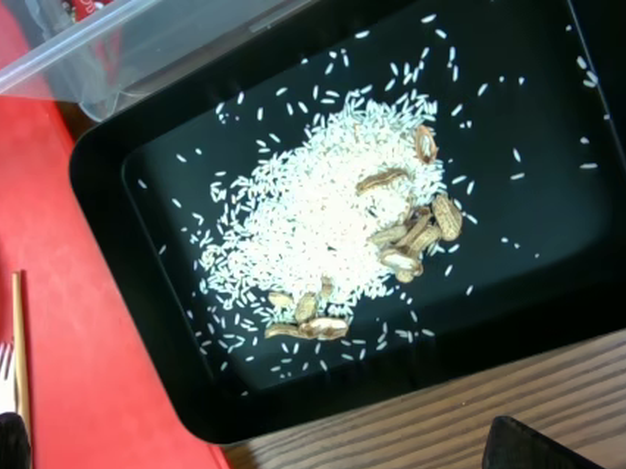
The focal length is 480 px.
> Looking at this frame, how far are the fingertips from the black tray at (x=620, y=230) (cm)? Answer in a sentence.
I'd put it at 23.6 centimeters.
